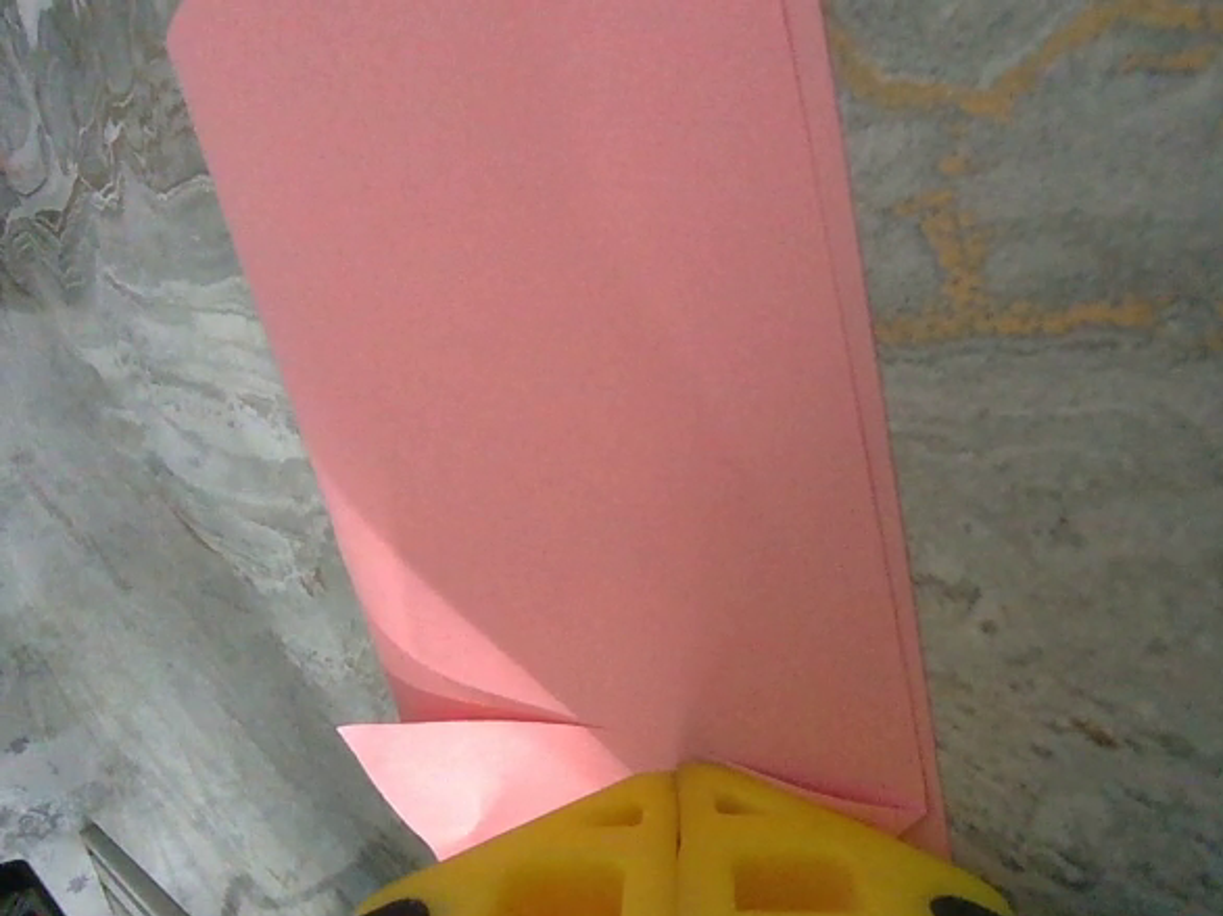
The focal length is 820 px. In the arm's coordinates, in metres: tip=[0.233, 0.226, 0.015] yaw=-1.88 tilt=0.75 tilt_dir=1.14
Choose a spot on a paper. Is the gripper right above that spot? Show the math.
Paper: pixel (606, 397)
Going straight down, the gripper lands at: (692, 800)
Offset right in the image ≈ -0.010 m
Offset up in the image ≈ 0.046 m
Image right, in the arm's axes = (cos(yaw), sin(yaw)) = (cos(-1.88), sin(-1.88)) = (-0.304, -0.953)
Image up, in the arm's axes = (-sin(yaw), cos(yaw)) = (0.953, -0.304)
Move = offset right × image right + offset up × image up = -0.010 × (-0.304, -0.953) + 0.046 × (0.953, -0.304) = (0.047, -0.004) m
Target = tip + move = (0.233, 0.226) + (0.047, -0.004) = (0.280, 0.222) m
Distance to move = √(0.047² + (-0.004)²) = 0.047 m
Lined up (within 0.02 m)? 0.047 ≥ 0.02, so no
